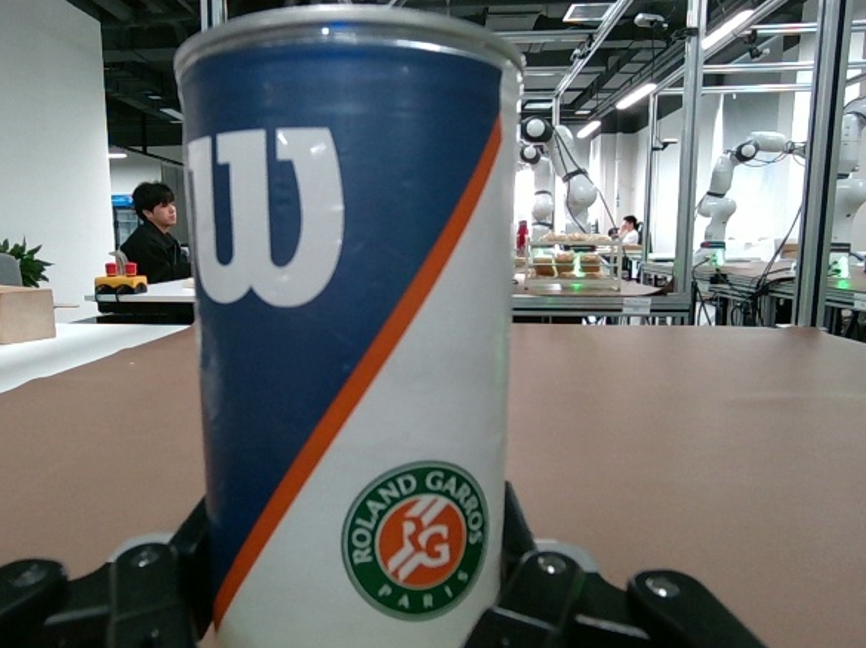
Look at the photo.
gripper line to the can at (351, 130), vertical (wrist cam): up: 9.7 cm
